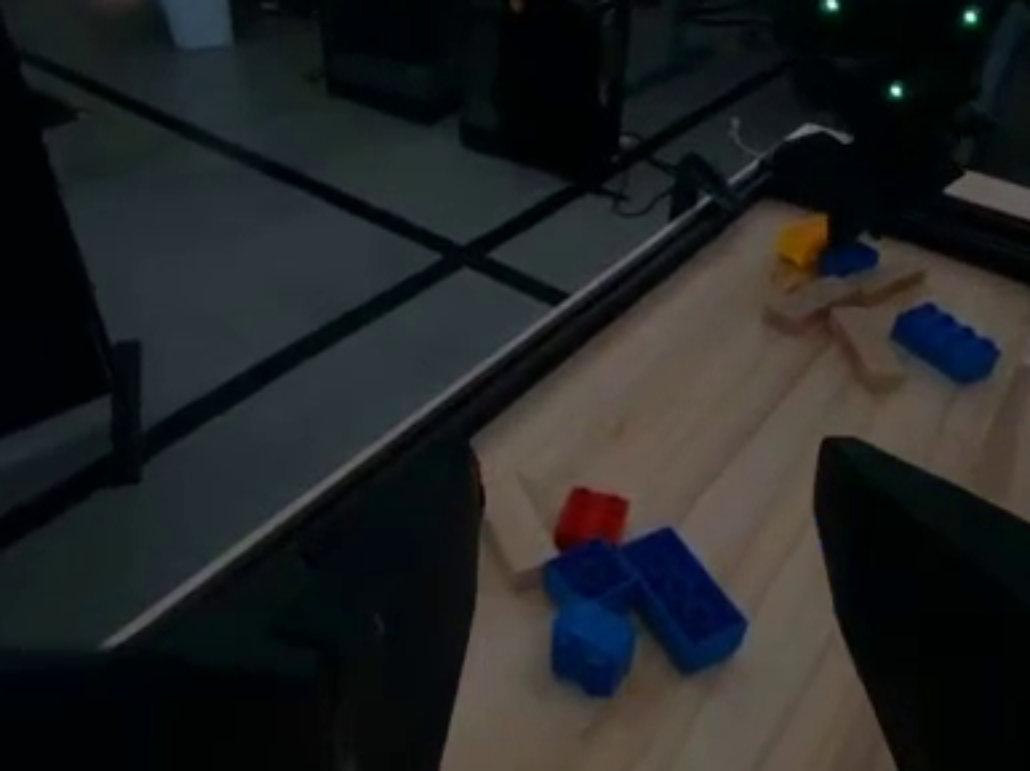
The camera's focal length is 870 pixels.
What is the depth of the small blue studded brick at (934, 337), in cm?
56.9
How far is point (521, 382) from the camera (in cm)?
54.3
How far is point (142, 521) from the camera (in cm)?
150.6
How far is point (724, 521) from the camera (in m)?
0.468
